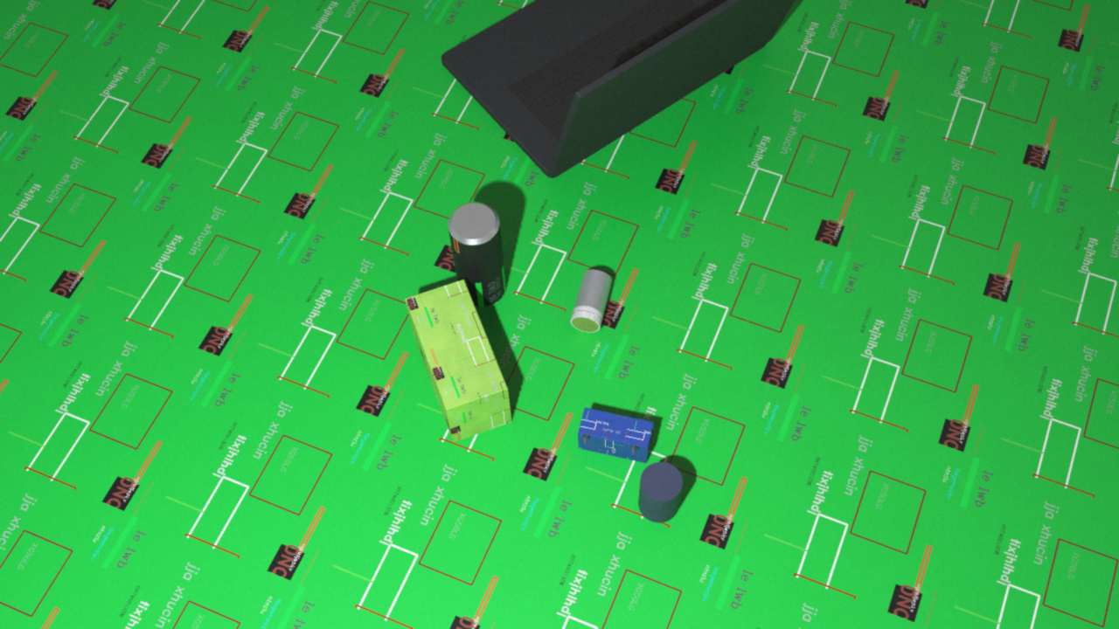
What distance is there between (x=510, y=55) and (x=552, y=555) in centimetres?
63.9

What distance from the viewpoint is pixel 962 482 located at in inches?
52.44

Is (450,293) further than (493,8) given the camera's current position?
No

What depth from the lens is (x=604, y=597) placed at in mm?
1279

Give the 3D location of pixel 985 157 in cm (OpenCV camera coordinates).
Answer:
(49.9, -18.4, 153.4)

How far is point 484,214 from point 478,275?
0.073 meters

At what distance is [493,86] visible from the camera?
158.6 centimetres

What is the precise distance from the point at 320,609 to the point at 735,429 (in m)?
0.458

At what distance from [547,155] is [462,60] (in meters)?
0.181

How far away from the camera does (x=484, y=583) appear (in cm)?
128.9

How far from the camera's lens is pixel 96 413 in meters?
1.389

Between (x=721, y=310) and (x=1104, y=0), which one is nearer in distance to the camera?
(x=721, y=310)

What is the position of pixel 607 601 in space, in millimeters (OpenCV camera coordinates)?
(46, 280, 1277)

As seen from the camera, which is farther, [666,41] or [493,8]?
[493,8]

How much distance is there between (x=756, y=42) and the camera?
1.582m

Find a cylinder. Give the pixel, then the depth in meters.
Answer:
(660, 492), 1.271 meters

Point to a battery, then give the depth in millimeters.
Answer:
[591,300], 1409 millimeters

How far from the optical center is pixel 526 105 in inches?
61.83

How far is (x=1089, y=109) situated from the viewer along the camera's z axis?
156.6cm
